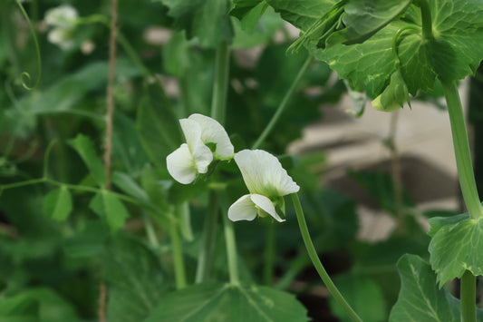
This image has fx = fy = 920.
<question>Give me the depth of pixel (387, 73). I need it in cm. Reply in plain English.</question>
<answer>Seen from the camera, pixel (387, 73) lies at a depth of 32.2 cm.</answer>
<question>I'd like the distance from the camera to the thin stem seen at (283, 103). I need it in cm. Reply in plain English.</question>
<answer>The depth of the thin stem seen at (283, 103) is 42.1 cm.</answer>
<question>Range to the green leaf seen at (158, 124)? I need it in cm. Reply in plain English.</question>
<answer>The distance from the camera to the green leaf seen at (158, 124) is 46.2 cm.</answer>
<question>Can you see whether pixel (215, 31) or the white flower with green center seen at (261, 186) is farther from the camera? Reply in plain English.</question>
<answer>Between pixel (215, 31) and the white flower with green center seen at (261, 186), the one lying at greater depth is pixel (215, 31).</answer>
